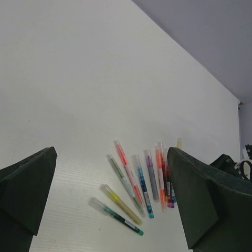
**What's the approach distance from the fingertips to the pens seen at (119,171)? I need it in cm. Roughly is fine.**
11 cm

